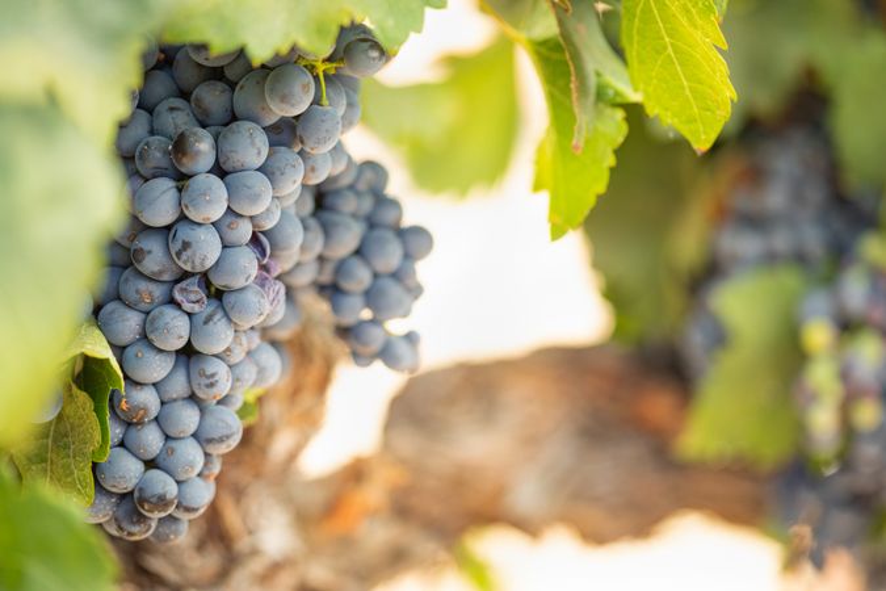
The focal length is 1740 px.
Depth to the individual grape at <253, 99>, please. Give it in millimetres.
476mm.
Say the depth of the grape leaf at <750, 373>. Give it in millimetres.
Roughly 815mm.
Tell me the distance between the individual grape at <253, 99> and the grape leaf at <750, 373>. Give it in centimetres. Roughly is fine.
Approximately 40cm.
